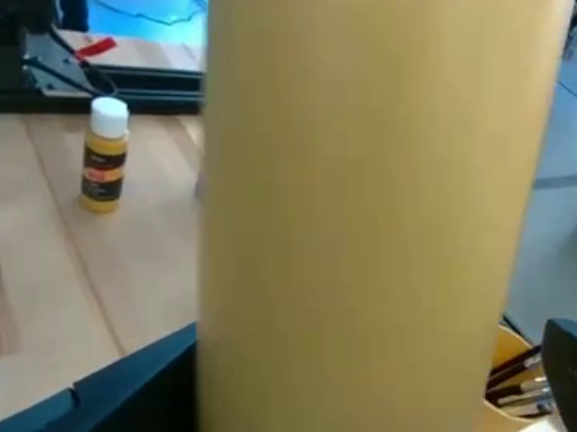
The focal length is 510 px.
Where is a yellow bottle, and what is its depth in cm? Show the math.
Position in the image: (106, 139)
Edge pixels: (99, 212), (111, 97)
Span in pixels = sqrt((111 - 99)**2 + (212 - 97)**2) = 116 px
Actual span ~ 10.1 cm
Depth = focal length * actual span / span in pixels = 510 * 10.1 / 116 = 44.4 cm
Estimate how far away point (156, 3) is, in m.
2.707
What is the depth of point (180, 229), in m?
0.478
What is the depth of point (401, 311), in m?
0.069
